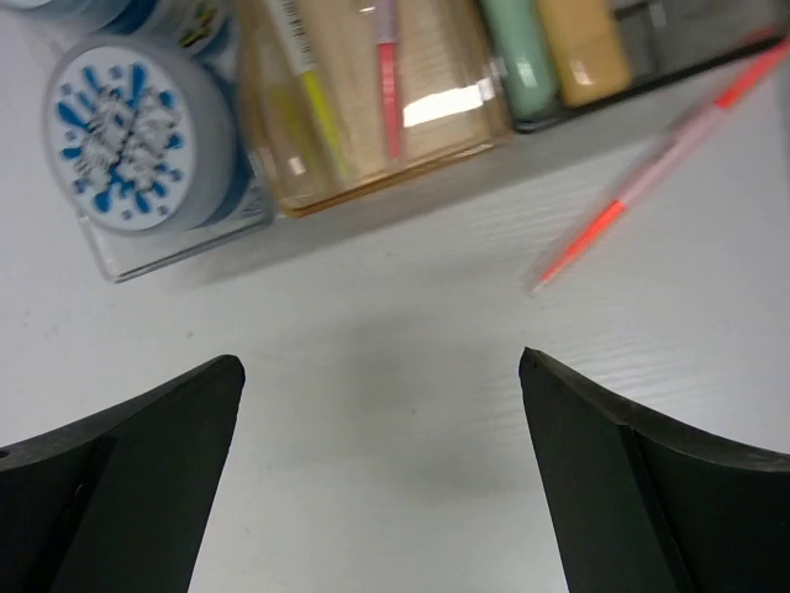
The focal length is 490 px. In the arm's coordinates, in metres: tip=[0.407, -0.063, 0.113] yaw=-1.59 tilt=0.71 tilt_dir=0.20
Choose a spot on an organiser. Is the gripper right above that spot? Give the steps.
Organiser: pixel (330, 142)
Going straight down, the gripper lands at: (421, 307)
Offset right in the image: about -0.037 m
Offset up in the image: about 0.075 m
Image right, in the arm's axes = (cos(yaw), sin(yaw)) = (cos(-1.59), sin(-1.59)) = (-0.019, -1.000)
Image up, in the arm's axes = (-sin(yaw), cos(yaw)) = (1.000, -0.019)
Move = offset right * image right + offset up * image up = -0.037 * (-0.019, -1.000) + 0.075 * (1.000, -0.019) = (0.076, 0.036) m
New position = tip + move = (0.407, -0.063) + (0.076, 0.036) = (0.483, -0.027) m
Length of the move = sqrt(0.076^2 + 0.036^2) = 0.084 m
Lined up (within 0.02 m)? 0.084 >= 0.02, so no
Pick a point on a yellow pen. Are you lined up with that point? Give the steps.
Yellow pen: pixel (298, 48)
Going straight down, the gripper lands at: (421, 307)
Offset right in the image: about -0.044 m
Offset up in the image: about 0.110 m
Image right, in the arm's axes = (cos(yaw), sin(yaw)) = (cos(-1.59), sin(-1.59)) = (-0.019, -1.000)
Image up, in the arm's axes = (-sin(yaw), cos(yaw)) = (1.000, -0.019)
Move = offset right * image right + offset up * image up = -0.044 * (-0.019, -1.000) + 0.110 * (1.000, -0.019) = (0.111, 0.042) m
New position = tip + move = (0.407, -0.063) + (0.111, 0.042) = (0.518, -0.021) m
Length of the move = sqrt(0.111^2 + 0.042^2) = 0.119 m
Lined up (within 0.02 m)? 0.119 >= 0.02, so no
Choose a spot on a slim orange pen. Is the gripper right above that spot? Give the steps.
Slim orange pen: pixel (693, 132)
Going straight down, the gripper lands at: (421, 307)
Offset right in the image: about 0.113 m
Offset up in the image: about 0.075 m
Image right, in the arm's axes = (cos(yaw), sin(yaw)) = (cos(-1.59), sin(-1.59)) = (-0.019, -1.000)
Image up, in the arm's axes = (-sin(yaw), cos(yaw)) = (1.000, -0.019)
Move = offset right * image right + offset up * image up = 0.113 * (-0.019, -1.000) + 0.075 * (1.000, -0.019) = (0.073, -0.114) m
New position = tip + move = (0.407, -0.063) + (0.073, -0.114) = (0.480, -0.177) m
Length of the move = sqrt(0.073^2 + (-0.114)^2) = 0.135 m
Lined up (within 0.02 m)? 0.135 >= 0.02, so no
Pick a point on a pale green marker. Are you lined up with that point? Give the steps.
Pale green marker: pixel (514, 19)
Going straight down, the gripper lands at: (421, 307)
Offset right in the image: about 0.039 m
Offset up in the image: about 0.114 m
Image right, in the arm's axes = (cos(yaw), sin(yaw)) = (cos(-1.59), sin(-1.59)) = (-0.019, -1.000)
Image up, in the arm's axes = (-sin(yaw), cos(yaw)) = (1.000, -0.019)
Move = offset right * image right + offset up * image up = 0.039 * (-0.019, -1.000) + 0.114 * (1.000, -0.019) = (0.113, -0.041) m
New position = tip + move = (0.407, -0.063) + (0.113, -0.041) = (0.520, -0.104) m
Length of the move = sqrt(0.113^2 + (-0.041)^2) = 0.120 m
Lined up (within 0.02 m)? 0.120 >= 0.02, so no
